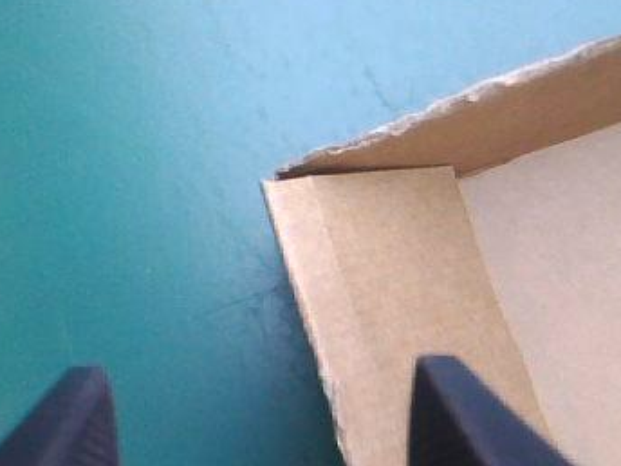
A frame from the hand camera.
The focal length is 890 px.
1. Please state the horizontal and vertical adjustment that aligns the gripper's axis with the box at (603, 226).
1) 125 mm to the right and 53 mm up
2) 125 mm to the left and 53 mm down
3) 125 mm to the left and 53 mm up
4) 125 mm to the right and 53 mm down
4)
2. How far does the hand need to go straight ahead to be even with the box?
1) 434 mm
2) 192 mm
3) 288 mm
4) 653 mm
2)
